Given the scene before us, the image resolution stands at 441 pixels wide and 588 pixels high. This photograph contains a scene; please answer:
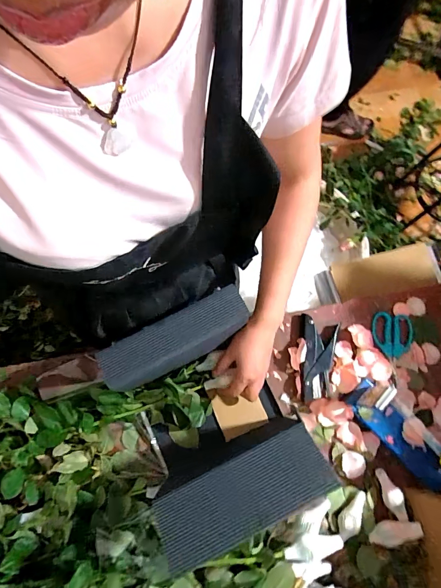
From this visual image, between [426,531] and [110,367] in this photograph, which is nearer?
[110,367]

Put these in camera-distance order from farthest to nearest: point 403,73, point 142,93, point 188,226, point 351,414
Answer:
point 403,73 > point 351,414 > point 188,226 > point 142,93

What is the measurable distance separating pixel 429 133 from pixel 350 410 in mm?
1758

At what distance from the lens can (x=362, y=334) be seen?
666 millimetres

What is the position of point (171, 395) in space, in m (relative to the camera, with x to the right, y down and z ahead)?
(-0.083, 0.171, 0.589)

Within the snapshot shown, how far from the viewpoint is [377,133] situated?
1.800 metres

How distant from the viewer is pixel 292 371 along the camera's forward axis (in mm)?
654

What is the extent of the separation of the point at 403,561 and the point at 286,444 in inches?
14.48

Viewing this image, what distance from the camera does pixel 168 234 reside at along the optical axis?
1.007 ft

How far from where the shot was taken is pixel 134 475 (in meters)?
0.591

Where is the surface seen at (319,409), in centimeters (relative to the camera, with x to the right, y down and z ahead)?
(17.8, 20.8, 63.2)

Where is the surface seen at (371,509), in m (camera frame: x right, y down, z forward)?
(0.258, 0.367, 0.598)

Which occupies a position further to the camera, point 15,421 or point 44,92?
point 15,421

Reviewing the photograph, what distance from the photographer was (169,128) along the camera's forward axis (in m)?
0.249

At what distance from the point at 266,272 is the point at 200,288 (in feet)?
0.360

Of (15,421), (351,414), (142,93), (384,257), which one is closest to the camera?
(142,93)

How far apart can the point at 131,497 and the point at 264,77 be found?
1.920ft

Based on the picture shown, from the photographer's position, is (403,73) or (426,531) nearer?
(426,531)

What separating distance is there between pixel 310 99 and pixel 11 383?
64.7 centimetres

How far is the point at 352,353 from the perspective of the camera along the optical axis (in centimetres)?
66.3

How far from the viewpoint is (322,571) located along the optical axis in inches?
20.47

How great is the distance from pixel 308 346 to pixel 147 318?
300mm

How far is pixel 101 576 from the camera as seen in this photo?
18.38 inches
